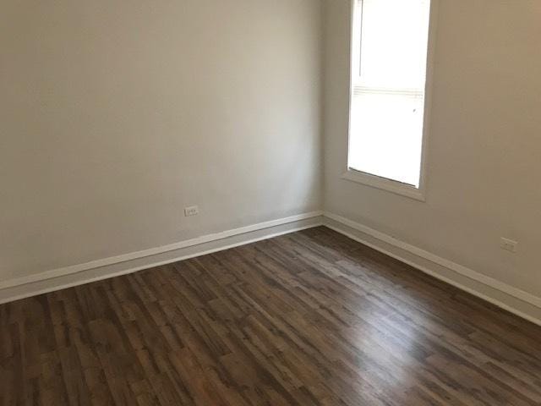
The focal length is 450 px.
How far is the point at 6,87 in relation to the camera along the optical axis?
307 centimetres

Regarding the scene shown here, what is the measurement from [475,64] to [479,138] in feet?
1.62

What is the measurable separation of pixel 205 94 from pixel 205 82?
10 centimetres

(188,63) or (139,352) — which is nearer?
(139,352)

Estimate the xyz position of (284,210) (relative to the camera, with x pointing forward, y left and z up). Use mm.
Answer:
(4508, -141, -72)

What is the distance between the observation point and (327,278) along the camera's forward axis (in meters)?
3.58

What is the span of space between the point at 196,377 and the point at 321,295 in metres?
1.19

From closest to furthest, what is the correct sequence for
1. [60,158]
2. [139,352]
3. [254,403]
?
[254,403] → [139,352] → [60,158]

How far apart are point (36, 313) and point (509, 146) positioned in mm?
3432

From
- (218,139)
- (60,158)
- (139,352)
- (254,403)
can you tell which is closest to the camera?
(254,403)

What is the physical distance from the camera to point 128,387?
2.43m

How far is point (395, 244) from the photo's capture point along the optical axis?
389 cm

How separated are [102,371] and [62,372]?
0.78ft

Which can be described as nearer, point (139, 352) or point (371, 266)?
point (139, 352)

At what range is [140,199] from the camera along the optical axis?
146 inches

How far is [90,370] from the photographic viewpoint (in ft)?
8.45

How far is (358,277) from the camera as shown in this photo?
141 inches

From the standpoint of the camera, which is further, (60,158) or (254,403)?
(60,158)

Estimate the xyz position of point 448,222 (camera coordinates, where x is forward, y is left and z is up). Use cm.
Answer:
(340, -135, -15)

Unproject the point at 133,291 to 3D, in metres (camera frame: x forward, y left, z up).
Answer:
(3.47, 1.07, -0.69)

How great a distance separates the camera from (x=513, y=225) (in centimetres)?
296

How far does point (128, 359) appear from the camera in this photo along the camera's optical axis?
8.72 ft

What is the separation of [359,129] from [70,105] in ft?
8.11
